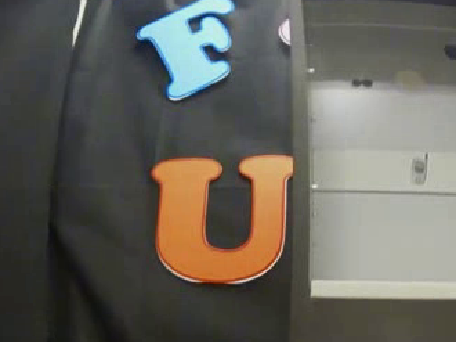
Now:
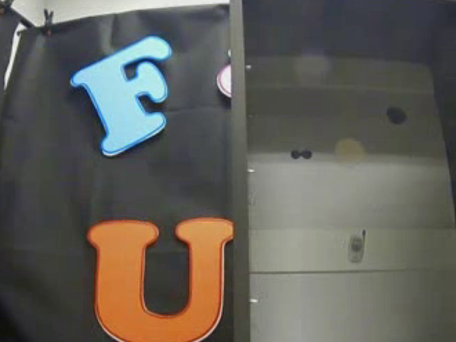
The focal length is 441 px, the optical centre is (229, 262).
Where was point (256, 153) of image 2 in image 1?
[316, 82]
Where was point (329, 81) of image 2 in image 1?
[386, 19]
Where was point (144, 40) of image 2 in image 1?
out of view
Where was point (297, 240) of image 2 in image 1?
[359, 160]
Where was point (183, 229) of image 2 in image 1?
[246, 165]
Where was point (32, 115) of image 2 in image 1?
[99, 65]
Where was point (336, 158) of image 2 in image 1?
[396, 87]
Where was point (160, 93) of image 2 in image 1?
[224, 43]
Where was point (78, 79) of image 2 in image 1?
[143, 33]
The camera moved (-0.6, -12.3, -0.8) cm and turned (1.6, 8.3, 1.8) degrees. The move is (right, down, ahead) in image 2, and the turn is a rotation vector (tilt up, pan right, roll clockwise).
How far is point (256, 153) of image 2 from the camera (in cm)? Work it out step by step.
In image 1: (316, 82)
Lens distortion: too large to triangulate
Estimated depth ≈ 69.4 cm
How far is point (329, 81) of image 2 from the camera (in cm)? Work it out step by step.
In image 1: (386, 19)
Lens distortion: too large to triangulate
Estimated depth ≈ 69.2 cm
